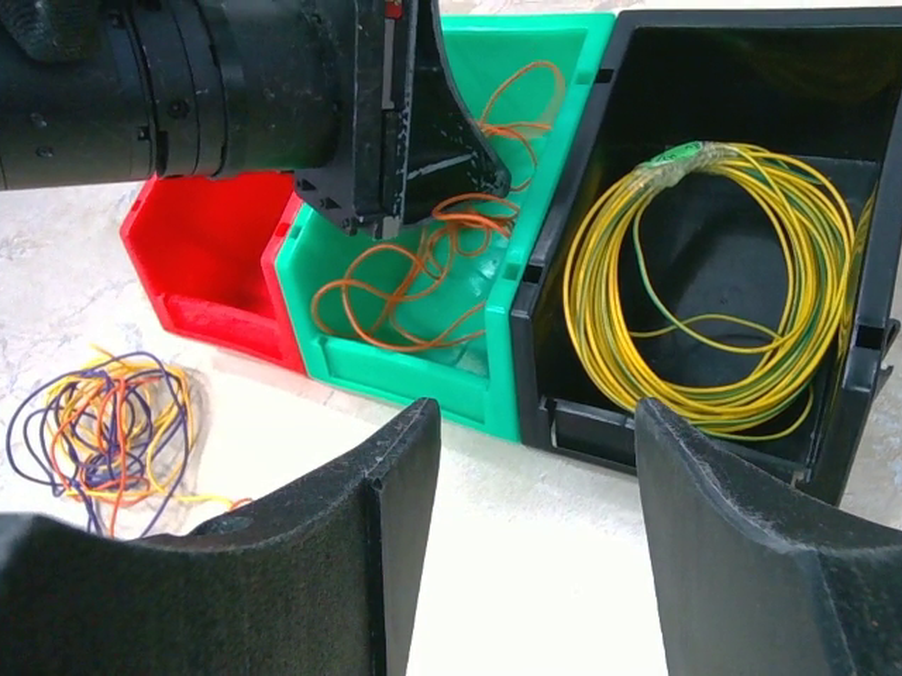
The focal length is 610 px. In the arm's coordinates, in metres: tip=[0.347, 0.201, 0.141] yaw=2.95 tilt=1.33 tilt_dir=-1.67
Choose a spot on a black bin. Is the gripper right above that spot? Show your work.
Black bin: at (811, 83)
Going straight down, the gripper lands at: (646, 499)
Gap right in the image ~ 0.090 m
Gap up in the image ~ 0.152 m
Image right, in the arm's axes = (cos(yaw), sin(yaw)) = (cos(2.95), sin(2.95)) = (-0.982, 0.190)
Image up, in the arm's axes = (-sin(yaw), cos(yaw)) = (-0.190, -0.982)
Move = gap right * image right + gap up * image up = 0.090 * (-0.982, 0.190) + 0.152 * (-0.190, -0.982) = (-0.117, -0.132) m
New position = tip + move = (0.347, 0.201) + (-0.117, -0.132) = (0.230, 0.069) m
Length of the move = sqrt((-0.117)**2 + (-0.132)**2) = 0.176 m
Lined up (within 0.02 m)? 0.176 >= 0.02, so no
